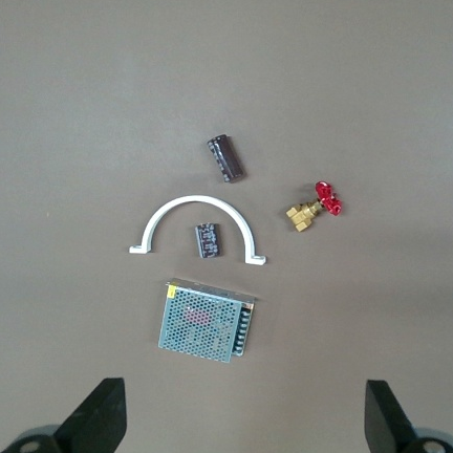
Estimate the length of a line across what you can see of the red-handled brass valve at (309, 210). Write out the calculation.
True span ≈ 7.1 cm
Endpoints: (291, 222), (334, 194)
Apparent span = √((334 - 291)² + (222 - 194)²) = 51 px
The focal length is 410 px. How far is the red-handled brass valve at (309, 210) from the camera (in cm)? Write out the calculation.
Distance = focal length × true span / apparent span = 410 × 7.1 / 51 = 57.1 cm
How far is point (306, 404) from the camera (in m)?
0.647
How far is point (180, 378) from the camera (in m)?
0.650
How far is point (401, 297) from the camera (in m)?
0.610
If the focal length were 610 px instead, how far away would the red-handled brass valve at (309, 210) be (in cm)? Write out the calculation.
Distance = focal length × true span / apparent span = 610 × 7.1 / 51 = 84.9 cm
